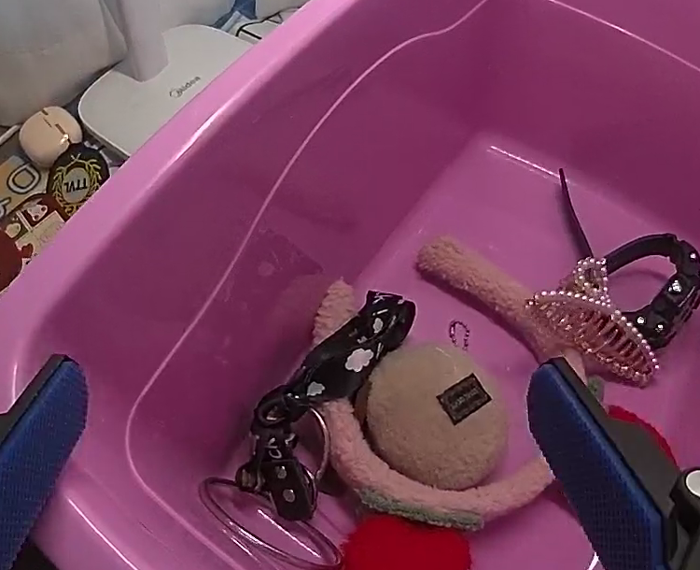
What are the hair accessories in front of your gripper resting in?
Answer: They are resting in a pink plastic tub.
The surface at (649, 248) — depth in centimetres? Answer in a sentence.
Answer: It's 31.8 cm away.
Please give distance of the spot near (10, 213) from the spot near (673, 292). In centimetres, please. Tell me briefly.
Answer: 42.6 cm
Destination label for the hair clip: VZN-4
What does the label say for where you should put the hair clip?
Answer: The label for the hair clip's destination says VZN-4.
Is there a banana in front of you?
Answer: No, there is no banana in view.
Guess how far the spot near (10, 213) is from the lens. In centimetres, please. Tell me briefly.
Answer: Estimated at 34.9 cm.
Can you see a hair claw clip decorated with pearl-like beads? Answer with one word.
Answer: Yes
closer to camera: the surface at (646, 192) or the spot near (673, 292)? Tell me briefly.
Answer: The spot near (673, 292), by the look of it.
